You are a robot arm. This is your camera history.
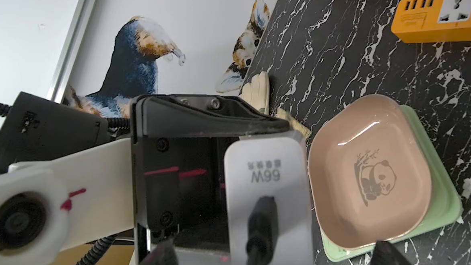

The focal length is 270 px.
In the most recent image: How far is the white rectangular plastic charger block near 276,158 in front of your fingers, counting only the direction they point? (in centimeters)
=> 1cm
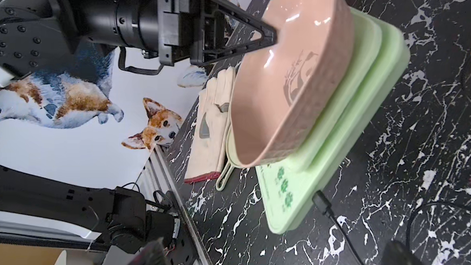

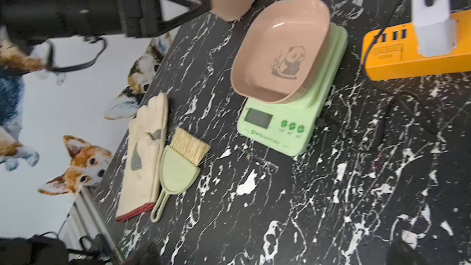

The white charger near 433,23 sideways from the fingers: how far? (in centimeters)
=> right by 14cm
